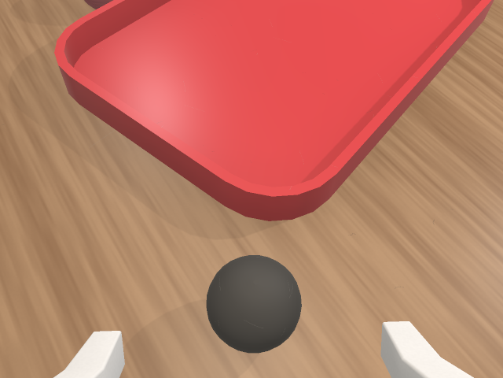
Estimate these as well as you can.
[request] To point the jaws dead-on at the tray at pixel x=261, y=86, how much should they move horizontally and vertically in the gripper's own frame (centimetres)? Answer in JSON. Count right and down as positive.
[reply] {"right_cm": 0.9, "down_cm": -6.7}
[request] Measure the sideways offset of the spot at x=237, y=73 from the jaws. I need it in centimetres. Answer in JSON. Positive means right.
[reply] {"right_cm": -0.6}
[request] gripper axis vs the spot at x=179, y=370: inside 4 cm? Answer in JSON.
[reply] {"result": false}
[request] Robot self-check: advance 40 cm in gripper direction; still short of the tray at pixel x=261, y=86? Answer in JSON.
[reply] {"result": false}
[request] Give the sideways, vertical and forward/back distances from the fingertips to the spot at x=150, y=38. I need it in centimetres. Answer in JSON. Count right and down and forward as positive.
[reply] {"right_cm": -6.8, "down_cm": -9.8, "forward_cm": 22.2}
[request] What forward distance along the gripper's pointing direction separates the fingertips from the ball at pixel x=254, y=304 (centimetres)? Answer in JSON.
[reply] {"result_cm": 3.8}
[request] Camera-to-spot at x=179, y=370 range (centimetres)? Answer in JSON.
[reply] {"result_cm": 19.7}
